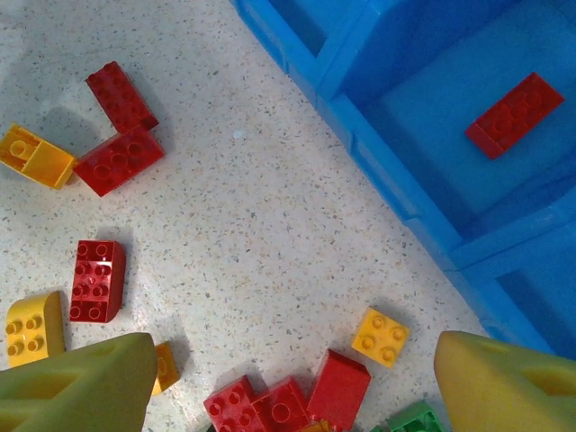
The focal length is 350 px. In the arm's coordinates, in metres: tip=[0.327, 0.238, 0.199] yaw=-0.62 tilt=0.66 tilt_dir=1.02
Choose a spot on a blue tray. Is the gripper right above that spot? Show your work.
Blue tray: pixel (378, 172)
Where the gripper would land: (305, 311)
Gap right in the image ≈ 0.053 m
Gap up in the image ≈ 0.096 m
Image right, in the arm's axes = (cos(yaw), sin(yaw)) = (cos(-0.62), sin(-0.62)) = (0.814, -0.581)
Image up, in the arm's axes = (-sin(yaw), cos(yaw)) = (0.581, 0.814)
Move = gap right × image right + gap up × image up = 0.053 × (0.814, -0.581) + 0.096 × (0.581, 0.814) = (0.099, 0.047) m
New position = tip + move = (0.327, 0.238) + (0.099, 0.047) = (0.426, 0.285) m
Distance to move = √(0.099² + 0.047²) = 0.110 m
Lined up (within 0.02 m)? 0.110 ≥ 0.02, so no
